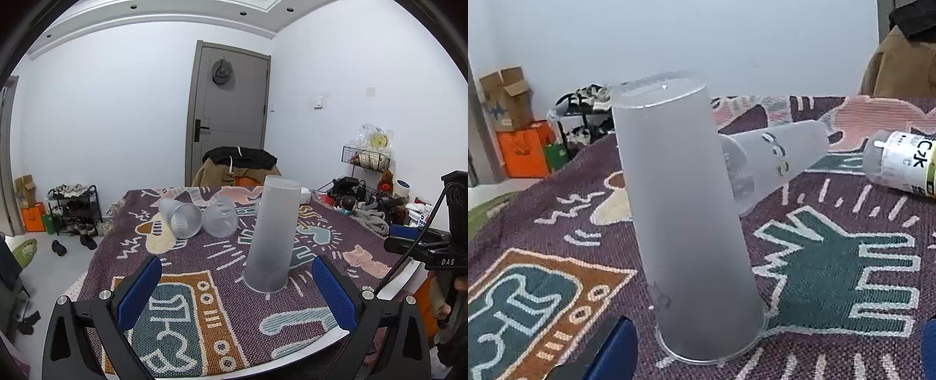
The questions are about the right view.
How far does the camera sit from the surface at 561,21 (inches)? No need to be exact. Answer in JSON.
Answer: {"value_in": 90}
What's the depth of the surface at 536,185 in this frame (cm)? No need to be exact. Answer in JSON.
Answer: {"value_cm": 56}
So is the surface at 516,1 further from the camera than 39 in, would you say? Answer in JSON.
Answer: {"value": true}
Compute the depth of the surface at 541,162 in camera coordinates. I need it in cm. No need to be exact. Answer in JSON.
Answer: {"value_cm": 269}
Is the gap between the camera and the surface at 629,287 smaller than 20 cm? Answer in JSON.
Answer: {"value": false}
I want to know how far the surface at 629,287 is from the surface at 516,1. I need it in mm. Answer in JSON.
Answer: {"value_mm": 2572}
